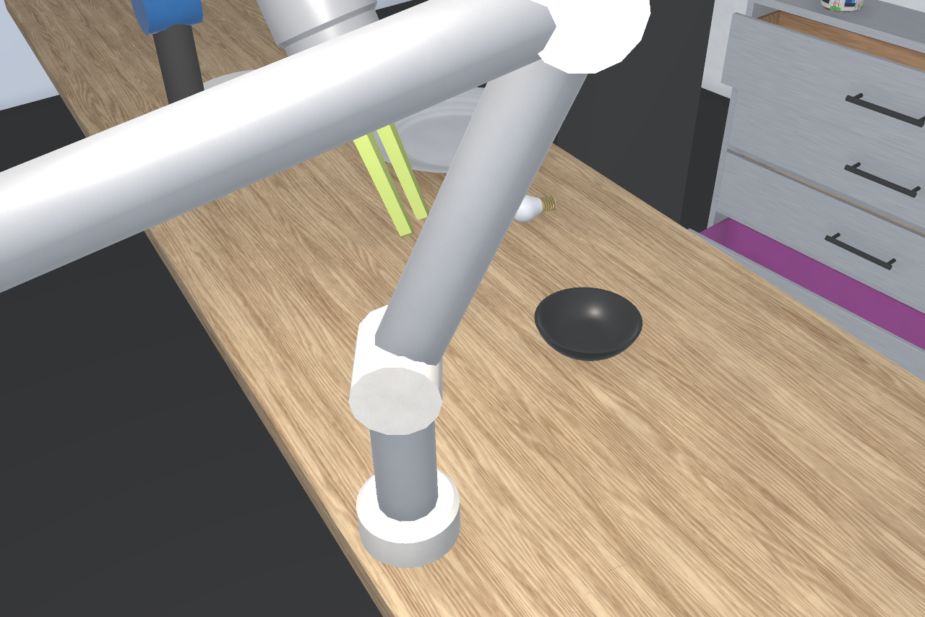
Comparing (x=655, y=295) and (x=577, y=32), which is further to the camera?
(x=655, y=295)

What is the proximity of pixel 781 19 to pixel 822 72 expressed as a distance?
0.257 meters

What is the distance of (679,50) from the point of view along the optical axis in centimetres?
213.5

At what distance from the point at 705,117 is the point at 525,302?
8.752 ft

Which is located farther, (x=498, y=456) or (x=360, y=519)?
(x=498, y=456)

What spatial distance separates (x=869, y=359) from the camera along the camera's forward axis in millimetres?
793

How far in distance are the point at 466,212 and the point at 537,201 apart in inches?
20.56

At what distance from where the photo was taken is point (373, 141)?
0.609 m

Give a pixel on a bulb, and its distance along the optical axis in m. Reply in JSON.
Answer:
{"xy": [534, 207], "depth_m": 0.970}

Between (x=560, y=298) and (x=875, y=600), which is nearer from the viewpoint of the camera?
(x=875, y=600)

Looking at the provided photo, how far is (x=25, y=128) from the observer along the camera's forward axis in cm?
330.1

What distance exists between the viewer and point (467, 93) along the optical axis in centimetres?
122.0

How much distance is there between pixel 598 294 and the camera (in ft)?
2.738

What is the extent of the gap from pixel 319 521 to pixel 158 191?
1.549 metres

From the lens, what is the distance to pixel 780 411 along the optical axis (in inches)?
29.20

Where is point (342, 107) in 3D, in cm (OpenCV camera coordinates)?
(-5.0, -8.4, 36.8)

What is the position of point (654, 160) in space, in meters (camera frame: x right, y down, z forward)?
(0.498, -0.384, 2.293)

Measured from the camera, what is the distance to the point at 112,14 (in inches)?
61.37
